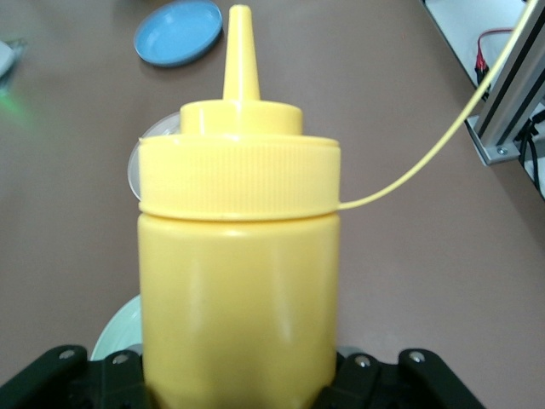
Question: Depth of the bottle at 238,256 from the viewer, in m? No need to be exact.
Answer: It's 0.07 meters away.

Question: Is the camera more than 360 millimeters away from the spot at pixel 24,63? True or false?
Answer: true

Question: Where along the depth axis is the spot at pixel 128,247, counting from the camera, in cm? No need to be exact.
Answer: Looks like 50 centimeters.

